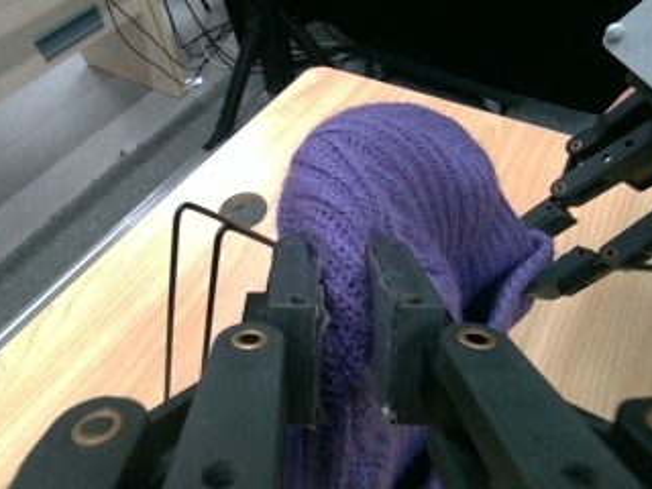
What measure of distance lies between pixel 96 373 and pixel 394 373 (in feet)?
1.09

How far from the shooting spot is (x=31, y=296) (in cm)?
108.8

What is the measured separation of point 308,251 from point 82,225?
131.9 centimetres

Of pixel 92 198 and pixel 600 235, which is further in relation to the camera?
pixel 92 198

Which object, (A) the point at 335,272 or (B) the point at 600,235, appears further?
(B) the point at 600,235

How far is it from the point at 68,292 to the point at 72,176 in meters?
1.13

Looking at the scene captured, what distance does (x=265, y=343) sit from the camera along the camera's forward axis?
0.07 meters

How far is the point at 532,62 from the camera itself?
1212 mm

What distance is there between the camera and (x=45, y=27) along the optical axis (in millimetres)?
1090

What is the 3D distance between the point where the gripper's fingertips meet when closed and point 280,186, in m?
0.35

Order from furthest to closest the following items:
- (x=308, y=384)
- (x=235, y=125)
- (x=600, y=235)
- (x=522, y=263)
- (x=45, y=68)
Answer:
(x=235, y=125)
(x=45, y=68)
(x=600, y=235)
(x=522, y=263)
(x=308, y=384)

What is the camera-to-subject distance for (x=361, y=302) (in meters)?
0.09

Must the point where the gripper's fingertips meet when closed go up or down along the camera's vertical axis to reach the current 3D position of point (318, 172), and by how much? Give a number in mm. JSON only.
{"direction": "up", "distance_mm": 27}

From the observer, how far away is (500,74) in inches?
50.72

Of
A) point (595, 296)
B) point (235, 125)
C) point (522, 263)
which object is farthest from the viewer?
point (235, 125)

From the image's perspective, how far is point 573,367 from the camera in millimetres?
325

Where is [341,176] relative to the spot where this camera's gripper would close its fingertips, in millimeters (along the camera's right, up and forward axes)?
(3, 25, 1)

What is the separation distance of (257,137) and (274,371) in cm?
46.3

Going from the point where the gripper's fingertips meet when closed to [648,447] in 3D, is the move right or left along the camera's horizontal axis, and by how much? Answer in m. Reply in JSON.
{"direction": "right", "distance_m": 0.037}

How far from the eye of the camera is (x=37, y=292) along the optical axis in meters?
1.10

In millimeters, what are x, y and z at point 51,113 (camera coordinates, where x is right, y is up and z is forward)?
(-1007, 483, 1542)

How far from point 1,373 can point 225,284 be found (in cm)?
19.8

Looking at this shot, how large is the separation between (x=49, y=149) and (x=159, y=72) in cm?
45.7

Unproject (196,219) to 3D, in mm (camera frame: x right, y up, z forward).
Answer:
(-129, 25, 430)

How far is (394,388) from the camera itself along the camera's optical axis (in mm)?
82

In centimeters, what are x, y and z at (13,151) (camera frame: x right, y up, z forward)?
(-107.1, 31.8, 142.6)

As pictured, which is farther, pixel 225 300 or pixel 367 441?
pixel 225 300
